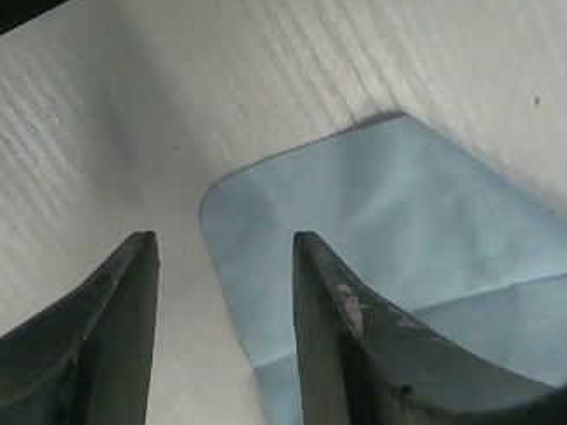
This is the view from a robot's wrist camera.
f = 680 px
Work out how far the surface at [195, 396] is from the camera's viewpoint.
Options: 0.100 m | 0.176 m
0.176 m
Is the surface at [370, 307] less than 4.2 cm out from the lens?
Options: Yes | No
No
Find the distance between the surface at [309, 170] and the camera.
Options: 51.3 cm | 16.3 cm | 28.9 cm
16.3 cm
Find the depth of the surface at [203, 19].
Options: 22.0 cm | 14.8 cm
14.8 cm
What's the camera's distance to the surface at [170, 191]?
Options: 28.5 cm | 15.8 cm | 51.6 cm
15.8 cm
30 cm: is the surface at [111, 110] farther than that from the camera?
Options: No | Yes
No
